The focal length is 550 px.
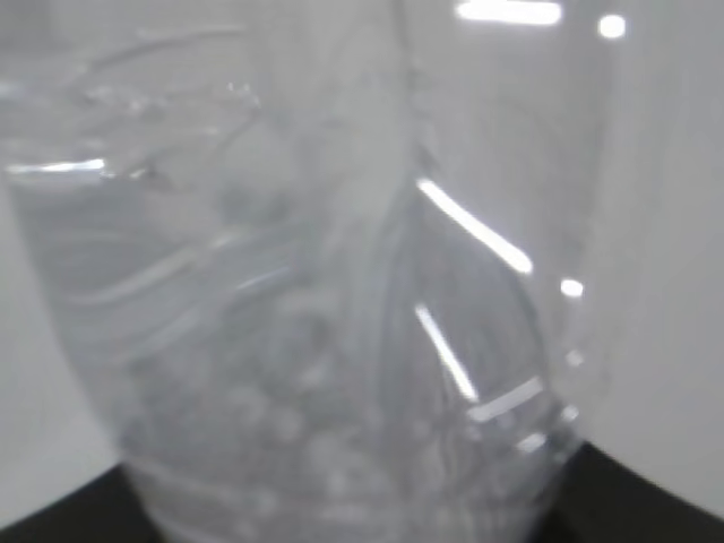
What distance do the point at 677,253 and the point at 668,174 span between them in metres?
0.05

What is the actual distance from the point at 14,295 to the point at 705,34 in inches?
16.58

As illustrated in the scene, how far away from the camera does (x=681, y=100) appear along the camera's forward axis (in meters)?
0.34

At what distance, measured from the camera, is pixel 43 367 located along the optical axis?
288 millimetres

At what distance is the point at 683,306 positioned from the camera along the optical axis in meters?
0.30

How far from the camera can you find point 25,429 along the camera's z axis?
27.3 centimetres

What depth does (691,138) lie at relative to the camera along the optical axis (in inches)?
12.94

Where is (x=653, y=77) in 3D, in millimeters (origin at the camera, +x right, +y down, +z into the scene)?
(178, -107, 345)

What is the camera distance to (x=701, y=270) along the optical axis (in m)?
0.30

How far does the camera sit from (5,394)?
263 mm

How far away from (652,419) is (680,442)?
0.055 ft

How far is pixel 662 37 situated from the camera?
352 mm

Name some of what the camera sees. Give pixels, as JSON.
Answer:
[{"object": "clear bottle", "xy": [329, 307]}]

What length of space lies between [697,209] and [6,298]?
0.36 m

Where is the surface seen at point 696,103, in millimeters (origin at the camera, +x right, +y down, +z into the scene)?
(199, -89, 336)
